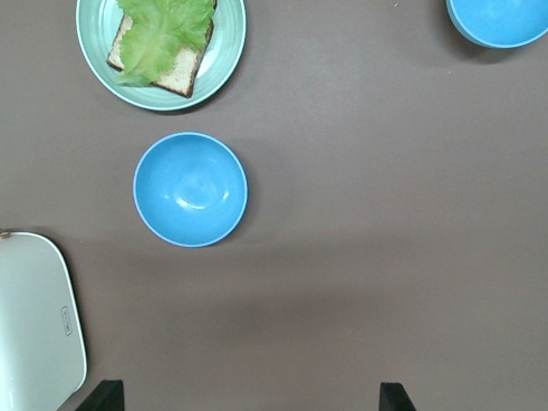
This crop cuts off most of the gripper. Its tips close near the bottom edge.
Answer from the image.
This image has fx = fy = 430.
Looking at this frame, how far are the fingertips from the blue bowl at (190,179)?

About 417mm.

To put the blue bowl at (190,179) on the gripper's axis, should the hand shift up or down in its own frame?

Up.

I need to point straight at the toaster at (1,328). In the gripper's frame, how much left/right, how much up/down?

273mm left, 63mm down.

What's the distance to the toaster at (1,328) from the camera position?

About 434mm.

